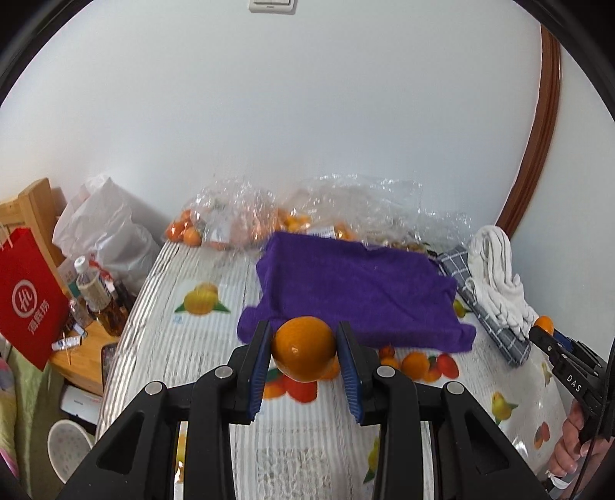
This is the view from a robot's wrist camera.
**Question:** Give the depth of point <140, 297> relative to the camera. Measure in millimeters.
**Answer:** 320

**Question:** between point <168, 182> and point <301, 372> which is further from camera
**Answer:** point <168, 182>

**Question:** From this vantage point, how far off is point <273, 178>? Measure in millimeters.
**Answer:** 486

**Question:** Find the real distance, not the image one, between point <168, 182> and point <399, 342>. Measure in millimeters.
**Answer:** 575

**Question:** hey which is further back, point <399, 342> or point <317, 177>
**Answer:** point <317, 177>

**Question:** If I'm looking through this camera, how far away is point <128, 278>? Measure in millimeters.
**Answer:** 428

